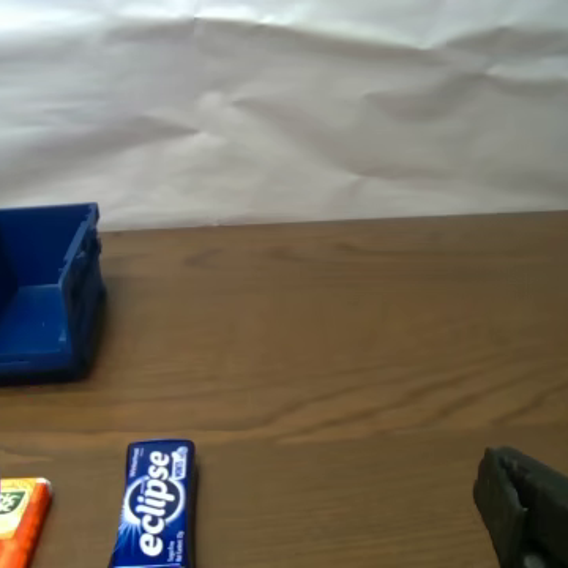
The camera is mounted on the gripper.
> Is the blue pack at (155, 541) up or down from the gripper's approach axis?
Down.
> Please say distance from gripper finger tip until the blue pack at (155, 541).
172 mm.
